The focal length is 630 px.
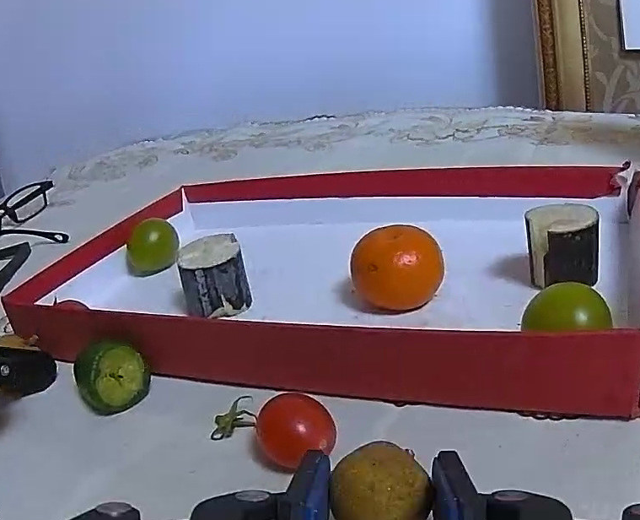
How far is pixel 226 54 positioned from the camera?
113.0cm

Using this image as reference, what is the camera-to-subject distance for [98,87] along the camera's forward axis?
48.43 inches

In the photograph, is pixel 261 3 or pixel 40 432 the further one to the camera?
pixel 261 3

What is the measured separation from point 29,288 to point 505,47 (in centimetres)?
89.1

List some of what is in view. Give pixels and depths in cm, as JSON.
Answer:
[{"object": "box", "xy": [387, 357], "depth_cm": 21.7}, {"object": "yellow-brown fruit", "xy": [379, 492], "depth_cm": 12.0}, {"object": "cut green fruit", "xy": [113, 376], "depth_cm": 25.8}, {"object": "red tomato", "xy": [295, 430], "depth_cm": 19.9}]

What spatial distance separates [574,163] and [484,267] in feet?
0.714

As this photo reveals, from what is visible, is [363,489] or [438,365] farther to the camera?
[438,365]

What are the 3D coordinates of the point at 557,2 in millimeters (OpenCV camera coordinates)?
(345, -393, 845)

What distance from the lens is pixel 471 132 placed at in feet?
2.058

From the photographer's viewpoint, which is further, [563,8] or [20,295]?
[563,8]

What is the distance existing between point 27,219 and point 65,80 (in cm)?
72.5

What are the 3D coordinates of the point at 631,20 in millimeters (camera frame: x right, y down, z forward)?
(458, -374, 824)

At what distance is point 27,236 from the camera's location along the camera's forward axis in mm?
571

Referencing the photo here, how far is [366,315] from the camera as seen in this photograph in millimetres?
296

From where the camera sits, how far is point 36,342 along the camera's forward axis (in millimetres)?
311

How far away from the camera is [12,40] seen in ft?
4.083

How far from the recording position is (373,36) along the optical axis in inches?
41.25

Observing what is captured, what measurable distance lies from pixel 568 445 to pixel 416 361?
5.9 centimetres
